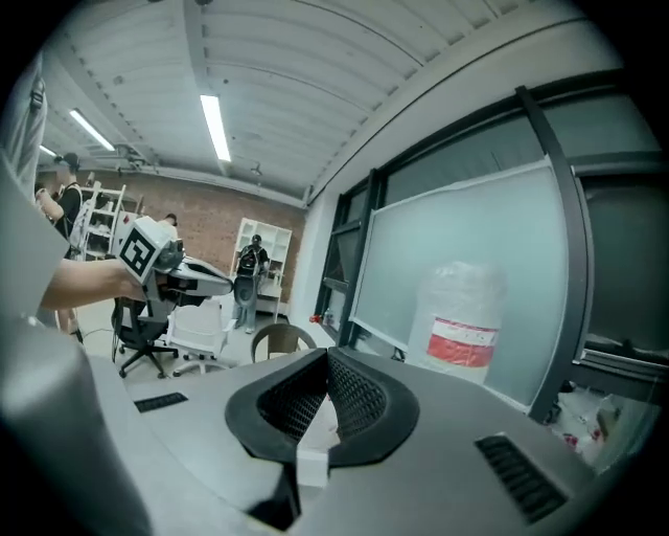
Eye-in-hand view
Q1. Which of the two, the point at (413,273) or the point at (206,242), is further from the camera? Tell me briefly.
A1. It would be the point at (206,242).

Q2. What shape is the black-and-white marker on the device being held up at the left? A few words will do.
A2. Square, on a cube-like block

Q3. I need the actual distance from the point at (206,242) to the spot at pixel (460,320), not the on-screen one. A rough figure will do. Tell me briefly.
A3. roughly 3.7m

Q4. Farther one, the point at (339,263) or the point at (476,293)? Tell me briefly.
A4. The more distant is the point at (339,263).

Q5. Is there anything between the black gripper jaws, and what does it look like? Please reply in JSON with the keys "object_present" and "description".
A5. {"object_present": true, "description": "a small white block-like object"}

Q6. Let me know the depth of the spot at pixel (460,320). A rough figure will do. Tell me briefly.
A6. Close to 0.3m.

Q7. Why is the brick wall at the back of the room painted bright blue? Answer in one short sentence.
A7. The brick wall isn't bright blue; it's a reddish-brown colour.

